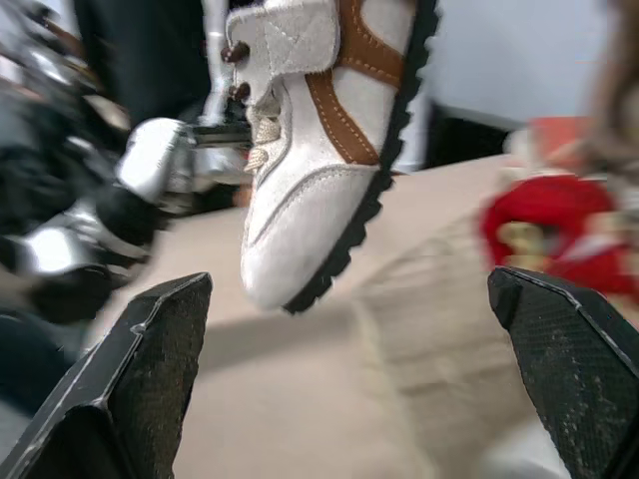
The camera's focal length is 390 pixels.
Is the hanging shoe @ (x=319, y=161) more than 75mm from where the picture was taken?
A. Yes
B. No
A.
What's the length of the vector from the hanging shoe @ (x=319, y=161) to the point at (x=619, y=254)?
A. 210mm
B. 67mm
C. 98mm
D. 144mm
D.
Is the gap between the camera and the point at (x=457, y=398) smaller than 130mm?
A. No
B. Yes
A.
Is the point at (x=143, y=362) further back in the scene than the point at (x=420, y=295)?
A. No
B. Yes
A.
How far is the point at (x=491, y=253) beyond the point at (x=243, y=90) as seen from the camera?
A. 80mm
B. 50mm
B.
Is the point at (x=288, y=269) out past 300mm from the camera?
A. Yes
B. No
B.
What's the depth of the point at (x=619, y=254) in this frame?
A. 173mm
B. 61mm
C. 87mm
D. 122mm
A.
